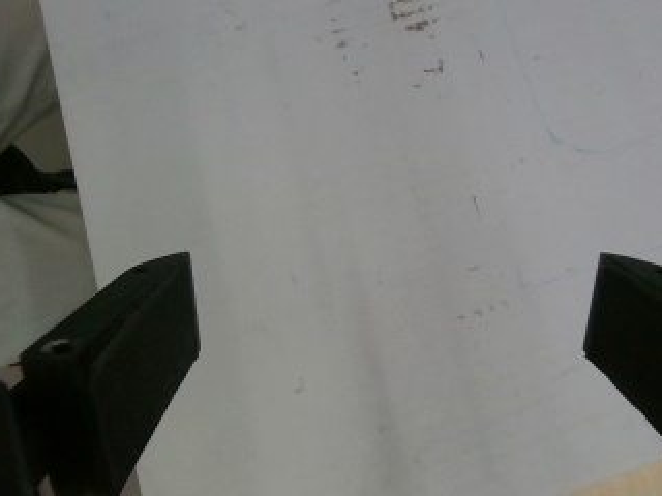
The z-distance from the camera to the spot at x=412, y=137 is 0.291 m.
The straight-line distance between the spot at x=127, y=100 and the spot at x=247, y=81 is 0.076 m.
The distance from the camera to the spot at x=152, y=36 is 0.296 m.
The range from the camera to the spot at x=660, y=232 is 0.286 m.
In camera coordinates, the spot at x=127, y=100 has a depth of 0.290 m.
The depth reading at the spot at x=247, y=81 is 0.293 m.
